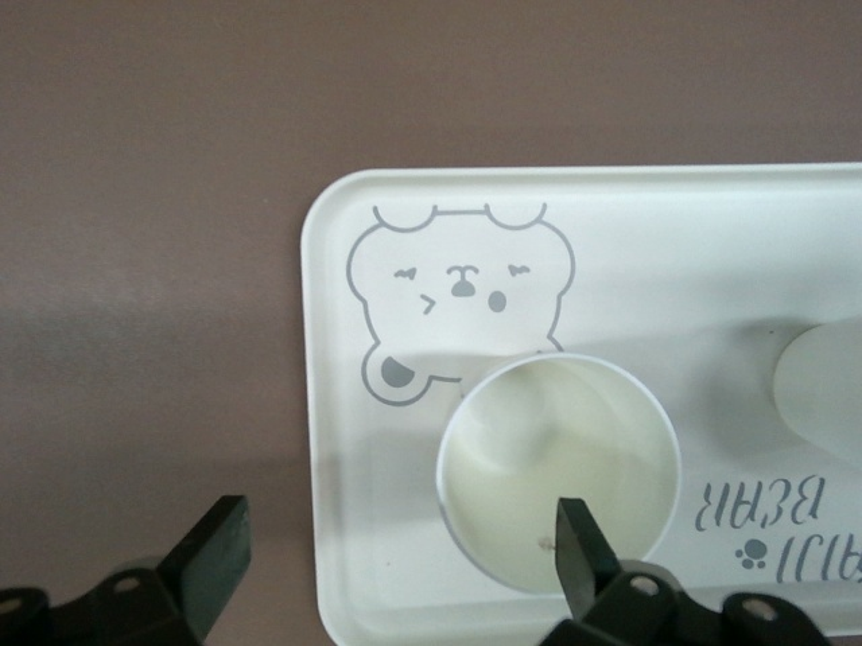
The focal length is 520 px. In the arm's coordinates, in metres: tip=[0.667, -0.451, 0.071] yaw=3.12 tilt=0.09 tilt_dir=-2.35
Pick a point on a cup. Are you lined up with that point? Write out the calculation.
Cup: pixel (560, 424)
Going straight down, the gripper lands at: (403, 461)
Error right in the image ≈ 0.073 m
Error up in the image ≈ 0.016 m
Image right, in the arm's axes = (cos(yaw), sin(yaw)) = (cos(3.12), sin(3.12)) = (-1.000, 0.022)
Image up, in the arm's axes = (-sin(yaw), cos(yaw)) = (-0.022, -1.000)
Move = error right × image right + error up × image up = 0.073 × (-1.000, 0.022) + 0.016 × (-0.022, -1.000) = (-0.073, -0.014) m
Target = tip + move = (0.667, -0.451) + (-0.073, -0.014) = (0.594, -0.465) m
Distance to move = √((-0.073)² + (-0.014)²) = 0.074 m
Lined up (within 0.02 m)? 0.074 ≥ 0.02, so no
